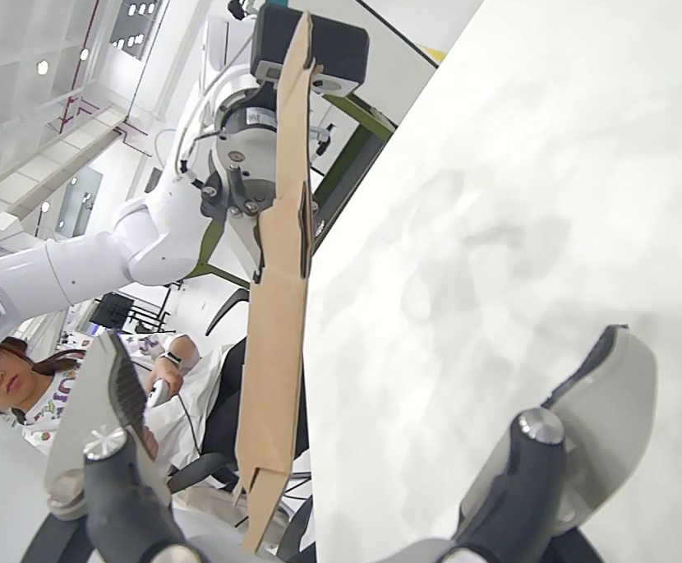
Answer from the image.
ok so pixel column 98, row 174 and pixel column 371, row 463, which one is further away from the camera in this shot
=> In terms of distance to the camera, between pixel column 98, row 174 and pixel column 371, row 463 the larger belongs to pixel column 98, row 174.
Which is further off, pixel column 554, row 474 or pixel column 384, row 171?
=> Measured from the camera, the farther of pixel column 554, row 474 and pixel column 384, row 171 is pixel column 384, row 171.
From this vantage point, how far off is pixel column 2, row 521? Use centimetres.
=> Pixel column 2, row 521 is at a depth of 33 centimetres.
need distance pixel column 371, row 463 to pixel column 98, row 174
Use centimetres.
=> Going straight from pixel column 371, row 463 to pixel column 98, row 174 covers 679 centimetres.
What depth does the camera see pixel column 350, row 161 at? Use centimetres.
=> The range from the camera to pixel column 350, row 161 is 125 centimetres.
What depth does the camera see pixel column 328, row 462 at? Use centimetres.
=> Pixel column 328, row 462 sits 48 centimetres from the camera.
